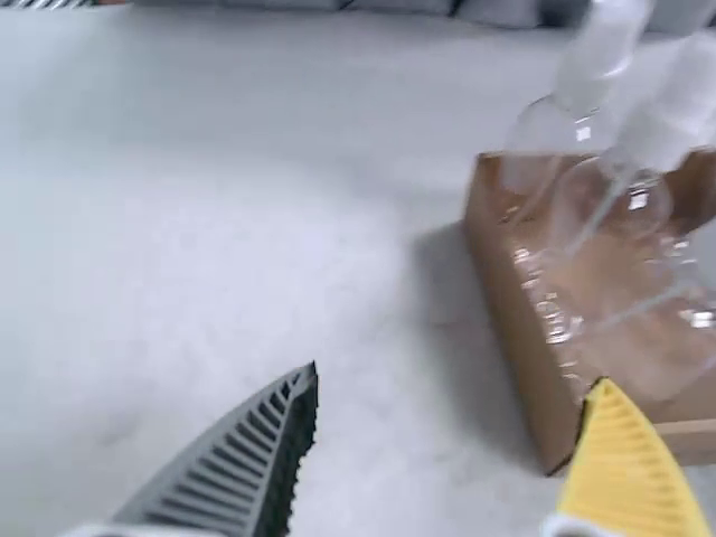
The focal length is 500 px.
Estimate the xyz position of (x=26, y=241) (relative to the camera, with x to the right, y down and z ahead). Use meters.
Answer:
(-0.179, -0.015, 0.272)

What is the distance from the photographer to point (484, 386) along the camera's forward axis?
23.4 centimetres

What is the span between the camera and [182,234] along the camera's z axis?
0.28 metres

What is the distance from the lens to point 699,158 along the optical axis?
0.862 ft

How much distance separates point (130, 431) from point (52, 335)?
0.07m

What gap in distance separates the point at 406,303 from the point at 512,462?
88 mm

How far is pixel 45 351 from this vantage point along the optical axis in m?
0.24

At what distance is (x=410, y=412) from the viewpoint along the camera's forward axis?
22.6 centimetres

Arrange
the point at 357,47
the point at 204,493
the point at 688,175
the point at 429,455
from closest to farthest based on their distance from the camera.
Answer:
1. the point at 204,493
2. the point at 429,455
3. the point at 688,175
4. the point at 357,47

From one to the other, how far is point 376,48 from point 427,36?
4.7cm

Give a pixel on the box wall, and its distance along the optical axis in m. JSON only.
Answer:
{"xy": [525, 346], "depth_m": 0.226}

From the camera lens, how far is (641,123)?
0.550 ft

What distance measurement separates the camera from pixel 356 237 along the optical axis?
0.930 feet

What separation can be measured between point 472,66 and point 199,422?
311mm

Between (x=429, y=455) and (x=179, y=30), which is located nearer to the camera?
(x=429, y=455)

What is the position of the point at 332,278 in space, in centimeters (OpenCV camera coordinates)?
(-1.4, 0.4, 26.7)

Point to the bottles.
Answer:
[603,201]

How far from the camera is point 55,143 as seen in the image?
31.2 cm

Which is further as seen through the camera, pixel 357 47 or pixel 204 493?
pixel 357 47
